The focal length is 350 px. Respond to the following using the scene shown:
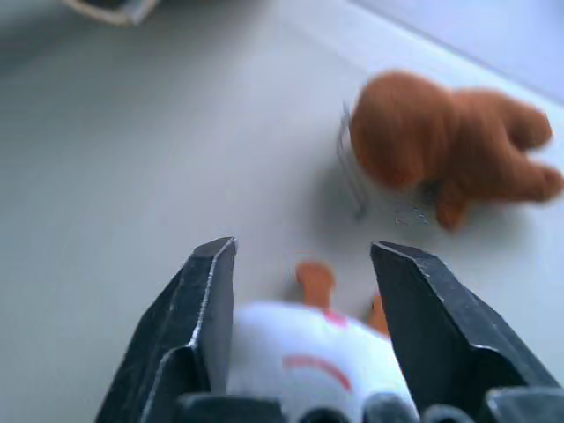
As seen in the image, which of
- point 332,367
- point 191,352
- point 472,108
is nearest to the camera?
point 191,352

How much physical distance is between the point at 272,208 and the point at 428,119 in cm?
8.5

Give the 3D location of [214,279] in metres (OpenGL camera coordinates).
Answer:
(-0.013, -0.014, -0.073)

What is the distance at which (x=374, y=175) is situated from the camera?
0.17m

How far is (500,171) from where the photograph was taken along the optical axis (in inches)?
6.33

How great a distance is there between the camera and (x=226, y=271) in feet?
0.28

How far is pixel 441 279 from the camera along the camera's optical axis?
7.0cm

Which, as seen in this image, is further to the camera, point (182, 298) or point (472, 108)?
point (472, 108)

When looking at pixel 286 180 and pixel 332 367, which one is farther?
pixel 286 180

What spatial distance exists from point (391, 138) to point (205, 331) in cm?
12.9

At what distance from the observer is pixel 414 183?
0.17m

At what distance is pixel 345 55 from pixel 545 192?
13.9cm

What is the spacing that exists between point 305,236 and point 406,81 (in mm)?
84

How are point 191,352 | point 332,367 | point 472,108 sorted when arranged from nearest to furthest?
1. point 191,352
2. point 332,367
3. point 472,108

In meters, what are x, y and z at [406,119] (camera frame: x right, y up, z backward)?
(0.058, 0.042, -0.157)

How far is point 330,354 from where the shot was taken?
0.354ft

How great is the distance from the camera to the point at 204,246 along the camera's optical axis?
0.09 meters

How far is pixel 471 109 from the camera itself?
6.23 inches

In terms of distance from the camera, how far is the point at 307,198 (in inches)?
6.97

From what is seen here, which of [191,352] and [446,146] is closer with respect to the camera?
[191,352]

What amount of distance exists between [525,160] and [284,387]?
0.15 m

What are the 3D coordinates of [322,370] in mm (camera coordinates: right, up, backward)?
(13, -46, -100)

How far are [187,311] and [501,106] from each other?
0.569 feet
